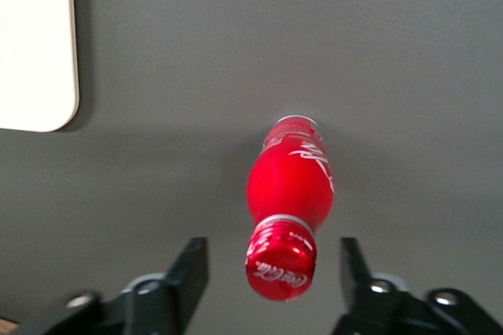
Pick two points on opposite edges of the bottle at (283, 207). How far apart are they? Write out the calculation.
Physical size ≈ 4.0 cm
Edge pixels: (248, 207), (329, 208)
Size in the image = sqrt((329 - 248)^2 + (208 - 207)^2) = 81 px
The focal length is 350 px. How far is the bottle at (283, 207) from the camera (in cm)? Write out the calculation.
Depth = focal length * physical size / size in the image = 350 * 4.0 / 81 = 17.3 cm
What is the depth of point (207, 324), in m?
0.342
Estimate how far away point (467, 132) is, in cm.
29.4
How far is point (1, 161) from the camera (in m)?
0.313
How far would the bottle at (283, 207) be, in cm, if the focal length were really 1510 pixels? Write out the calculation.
Depth = focal length * physical size / size in the image = 1510 * 4.0 / 81 = 74.6 cm
